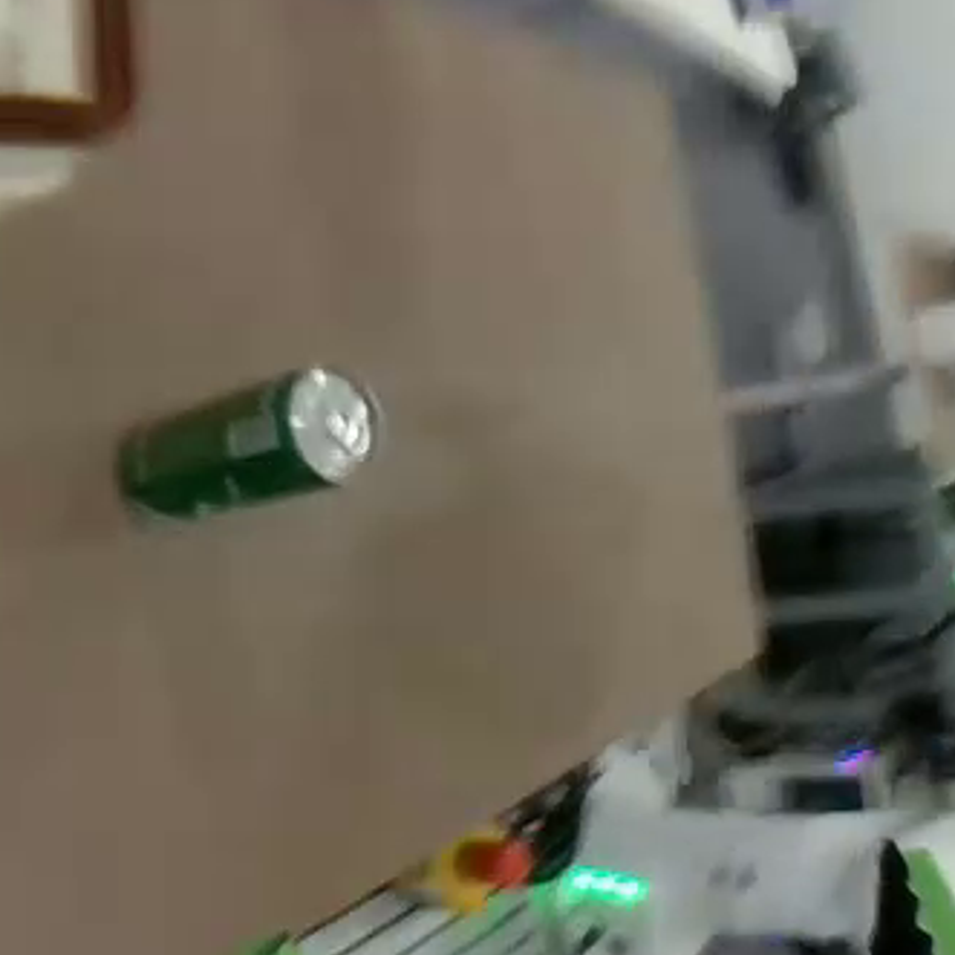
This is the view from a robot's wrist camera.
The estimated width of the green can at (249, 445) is 4.9 cm.
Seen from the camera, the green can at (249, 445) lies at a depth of 41.3 cm.
